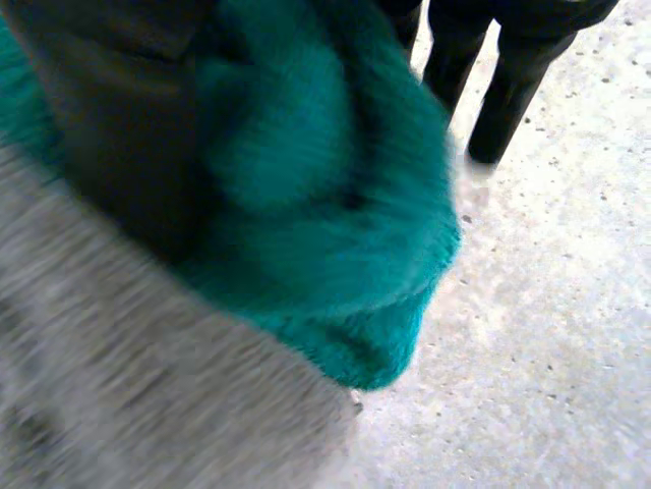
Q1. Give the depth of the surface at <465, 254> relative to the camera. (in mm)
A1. 512 millimeters.

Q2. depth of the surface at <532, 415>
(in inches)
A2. 20.7 inches.

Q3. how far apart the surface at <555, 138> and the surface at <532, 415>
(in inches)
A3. 14.2 inches.

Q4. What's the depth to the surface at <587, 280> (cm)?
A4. 51.4 centimeters.

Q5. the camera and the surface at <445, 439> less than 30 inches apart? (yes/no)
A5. Yes.

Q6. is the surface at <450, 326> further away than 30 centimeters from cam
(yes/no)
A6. Yes.

